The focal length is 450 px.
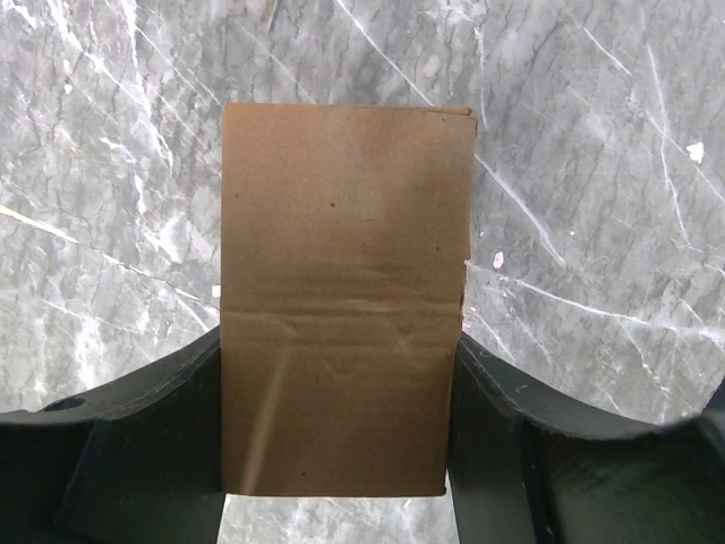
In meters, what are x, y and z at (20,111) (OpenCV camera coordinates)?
(-0.167, -0.080, 0.216)

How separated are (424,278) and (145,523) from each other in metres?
0.077

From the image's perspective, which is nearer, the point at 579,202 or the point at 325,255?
the point at 325,255

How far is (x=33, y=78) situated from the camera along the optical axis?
21.3 centimetres

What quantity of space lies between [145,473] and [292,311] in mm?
47

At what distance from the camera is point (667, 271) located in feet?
0.721

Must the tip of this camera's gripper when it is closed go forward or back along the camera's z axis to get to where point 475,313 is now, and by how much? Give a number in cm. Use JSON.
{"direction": "forward", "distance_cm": 7.5}

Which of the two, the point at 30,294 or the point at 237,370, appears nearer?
the point at 237,370

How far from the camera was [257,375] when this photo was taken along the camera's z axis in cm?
11.2

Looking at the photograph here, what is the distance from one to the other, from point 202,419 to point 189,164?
15.3 cm

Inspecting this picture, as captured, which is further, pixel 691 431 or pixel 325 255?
pixel 325 255

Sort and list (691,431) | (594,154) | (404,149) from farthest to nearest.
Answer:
1. (594,154)
2. (404,149)
3. (691,431)

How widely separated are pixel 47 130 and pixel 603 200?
27.6 centimetres

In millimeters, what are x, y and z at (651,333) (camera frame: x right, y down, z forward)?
(149, 30, 224)

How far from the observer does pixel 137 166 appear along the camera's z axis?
0.715 ft

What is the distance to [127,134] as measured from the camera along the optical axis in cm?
21.6

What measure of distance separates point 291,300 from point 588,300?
6.84 inches

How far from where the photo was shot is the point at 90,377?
23.4cm

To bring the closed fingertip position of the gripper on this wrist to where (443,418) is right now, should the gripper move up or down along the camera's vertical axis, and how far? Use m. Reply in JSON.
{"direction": "down", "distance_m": 0.020}

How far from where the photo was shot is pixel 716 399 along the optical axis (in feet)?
0.748

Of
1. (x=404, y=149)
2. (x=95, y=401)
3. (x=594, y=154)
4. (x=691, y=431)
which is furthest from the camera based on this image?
(x=594, y=154)

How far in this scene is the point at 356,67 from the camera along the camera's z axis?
20.9 centimetres

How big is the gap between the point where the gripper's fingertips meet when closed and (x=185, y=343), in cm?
11.9

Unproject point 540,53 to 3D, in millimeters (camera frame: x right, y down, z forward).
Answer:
(85, -104, 207)

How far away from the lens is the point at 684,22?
0.668 ft

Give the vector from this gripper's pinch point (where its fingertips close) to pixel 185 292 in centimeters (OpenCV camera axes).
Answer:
(-8.4, -0.8, 7.7)

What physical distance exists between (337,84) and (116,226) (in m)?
0.131
